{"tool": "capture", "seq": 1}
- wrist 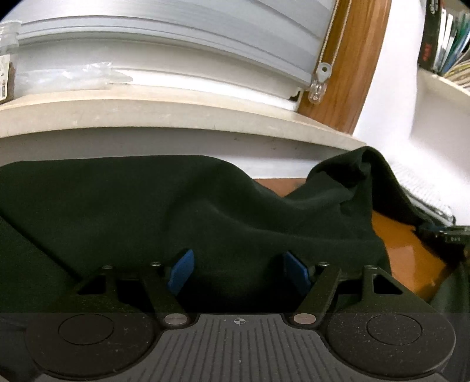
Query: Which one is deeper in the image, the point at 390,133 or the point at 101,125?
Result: point at 390,133
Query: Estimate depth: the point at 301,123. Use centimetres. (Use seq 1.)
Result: 28.9
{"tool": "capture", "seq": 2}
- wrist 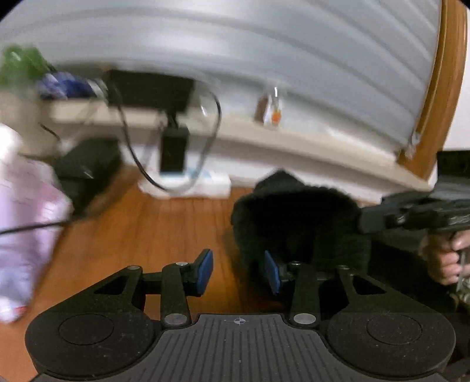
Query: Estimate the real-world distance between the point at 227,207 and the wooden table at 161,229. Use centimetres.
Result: 10.6
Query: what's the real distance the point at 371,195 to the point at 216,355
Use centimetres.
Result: 58.7
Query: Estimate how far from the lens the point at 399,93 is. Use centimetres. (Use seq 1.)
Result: 48.3
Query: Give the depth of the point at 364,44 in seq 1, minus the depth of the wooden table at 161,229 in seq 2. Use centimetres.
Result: 4.3
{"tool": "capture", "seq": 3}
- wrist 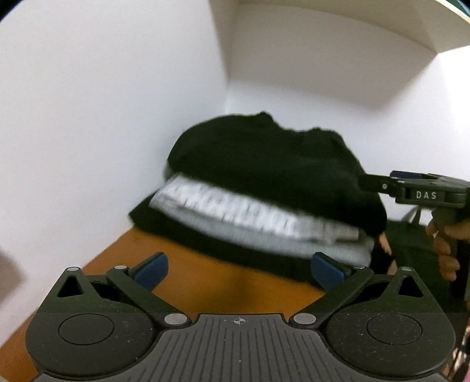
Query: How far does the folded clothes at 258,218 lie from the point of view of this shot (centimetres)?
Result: 28.9
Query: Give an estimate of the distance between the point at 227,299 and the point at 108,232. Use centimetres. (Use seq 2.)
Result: 14.8
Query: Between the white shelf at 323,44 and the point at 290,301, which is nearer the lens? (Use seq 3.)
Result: point at 290,301
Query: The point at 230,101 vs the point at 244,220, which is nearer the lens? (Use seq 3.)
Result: point at 244,220
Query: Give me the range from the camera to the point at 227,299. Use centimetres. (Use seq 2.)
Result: 18.9
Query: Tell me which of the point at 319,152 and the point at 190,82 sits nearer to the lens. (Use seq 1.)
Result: point at 190,82
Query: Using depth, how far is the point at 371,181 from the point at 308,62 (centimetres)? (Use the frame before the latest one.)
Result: 32.6
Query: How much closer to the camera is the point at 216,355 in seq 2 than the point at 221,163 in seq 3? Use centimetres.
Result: 25.4
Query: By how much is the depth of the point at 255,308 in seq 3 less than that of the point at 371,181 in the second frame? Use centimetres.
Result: 27.9
